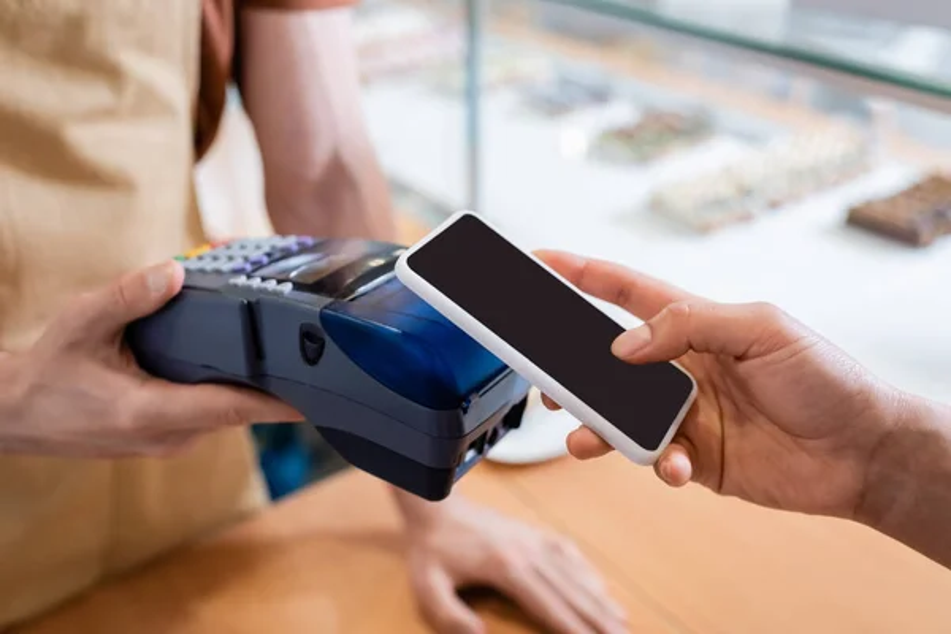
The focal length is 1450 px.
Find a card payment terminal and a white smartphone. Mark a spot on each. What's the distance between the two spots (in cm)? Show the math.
Card payment terminal: pixel (338, 354), depth ≈ 61.3 cm
White smartphone: pixel (549, 333), depth ≈ 64.1 cm
Gap across the image ≈ 9.1 cm
Depth gap = 64.1 - 61.3 = 2.8 cm
Total distance = √(gap across the image² + depth gap²) = √(9.1² + 2.8²) = 9.5 cm
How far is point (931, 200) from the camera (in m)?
0.948
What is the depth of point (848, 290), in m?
0.908
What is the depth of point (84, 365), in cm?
66.1
